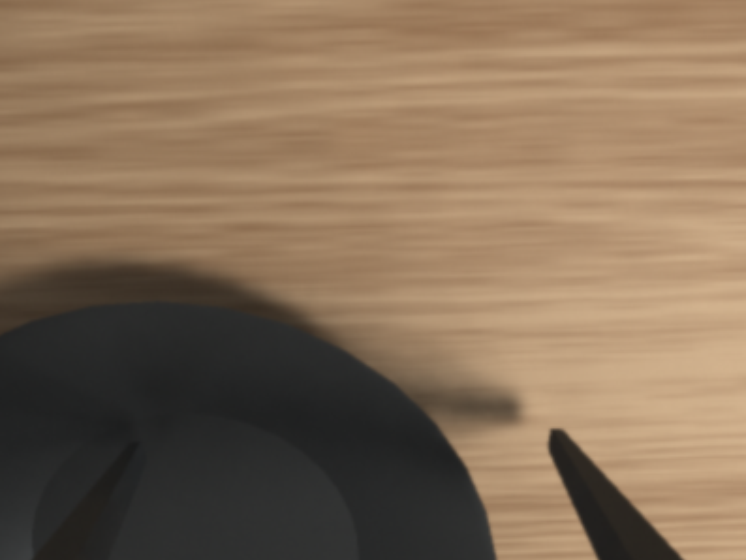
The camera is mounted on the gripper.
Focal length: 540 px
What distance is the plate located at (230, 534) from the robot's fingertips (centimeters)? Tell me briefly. Roughly 4.6 cm.
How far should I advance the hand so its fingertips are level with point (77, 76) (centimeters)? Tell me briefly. Around 2.4 cm to go.
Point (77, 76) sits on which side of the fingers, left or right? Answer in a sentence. Pretty sure it's left.
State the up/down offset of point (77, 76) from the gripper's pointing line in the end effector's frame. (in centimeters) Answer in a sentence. That's 8.5 cm up, gripper frame.
